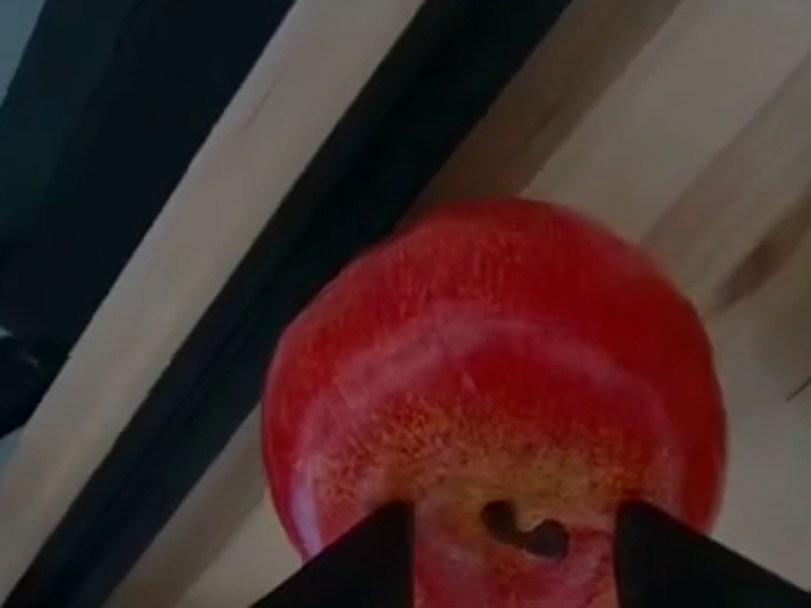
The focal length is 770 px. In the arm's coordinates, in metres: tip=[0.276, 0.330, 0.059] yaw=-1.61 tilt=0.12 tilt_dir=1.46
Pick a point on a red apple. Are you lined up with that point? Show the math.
Red apple: at (491, 415)
Where the gripper would land: (528, 542)
Gap right in the picture ~ -0.005 m
Gap up in the picture ~ 0.020 m
Picture right, in the arm's axes = (cos(yaw), sin(yaw)) = (cos(-1.61), sin(-1.61)) = (-0.039, -0.999)
Picture up, in the arm's axes = (-sin(yaw), cos(yaw)) = (0.999, -0.039)
Move = gap right * picture right + gap up * picture up = -0.005 * (-0.039, -0.999) + 0.020 * (0.999, -0.039) = (0.020, 0.004) m
Target = tip + move = (0.276, 0.330) + (0.020, 0.004) = (0.296, 0.334) m
Length of the move = sqrt(0.020**2 + 0.004**2) = 0.02040 m
Lined up (within 0.02 m)? 0.02040 >= 0.02, so no
